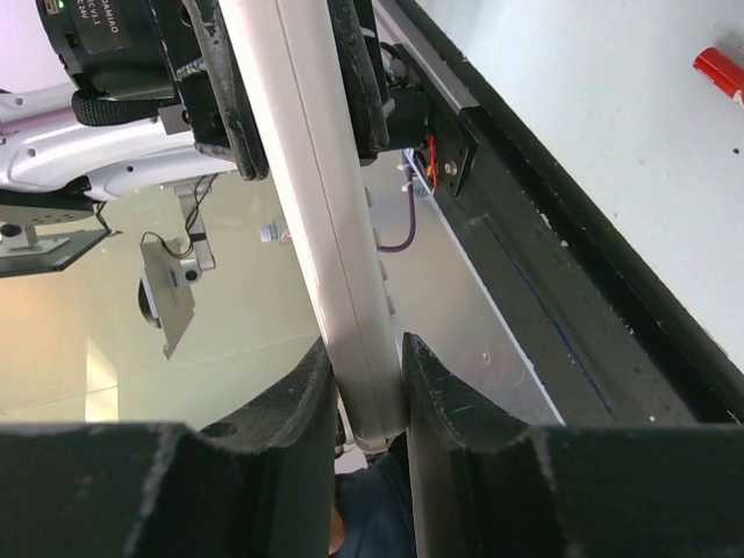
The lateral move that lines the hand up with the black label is 11.9 centimeters left.
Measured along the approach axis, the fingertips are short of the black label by 13.0 centimeters.
